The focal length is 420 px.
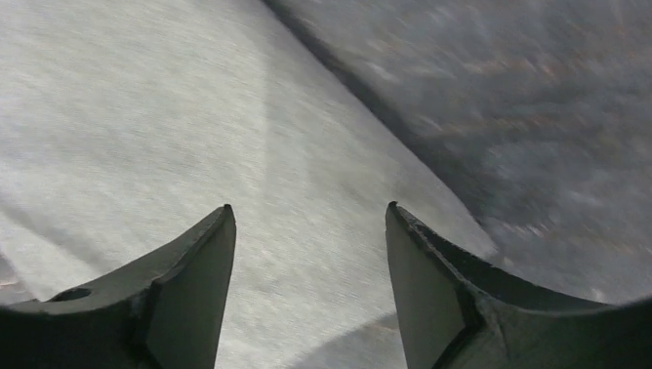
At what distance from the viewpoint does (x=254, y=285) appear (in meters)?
0.217

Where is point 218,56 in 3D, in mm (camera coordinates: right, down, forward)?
(-49, -58, 187)

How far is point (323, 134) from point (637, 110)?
0.367 ft

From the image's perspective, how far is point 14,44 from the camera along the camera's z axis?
22.7 centimetres

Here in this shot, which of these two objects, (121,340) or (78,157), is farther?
(78,157)

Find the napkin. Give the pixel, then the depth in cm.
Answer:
(146, 107), 20.8 cm

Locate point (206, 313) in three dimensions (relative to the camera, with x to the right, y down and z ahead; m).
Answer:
(-0.031, 0.034, 0.111)

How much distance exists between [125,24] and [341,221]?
0.460ft

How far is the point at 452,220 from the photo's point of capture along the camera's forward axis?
0.172 m

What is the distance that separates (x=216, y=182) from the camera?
0.206m

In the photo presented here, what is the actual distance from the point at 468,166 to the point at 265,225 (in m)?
0.097

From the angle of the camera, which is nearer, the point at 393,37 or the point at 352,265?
the point at 393,37

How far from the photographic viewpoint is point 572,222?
6.20 inches

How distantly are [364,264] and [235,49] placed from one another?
111 millimetres

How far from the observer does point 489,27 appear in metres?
0.148

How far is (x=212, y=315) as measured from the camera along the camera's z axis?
117mm

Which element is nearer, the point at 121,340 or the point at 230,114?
the point at 121,340

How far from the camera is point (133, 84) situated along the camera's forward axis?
0.207m
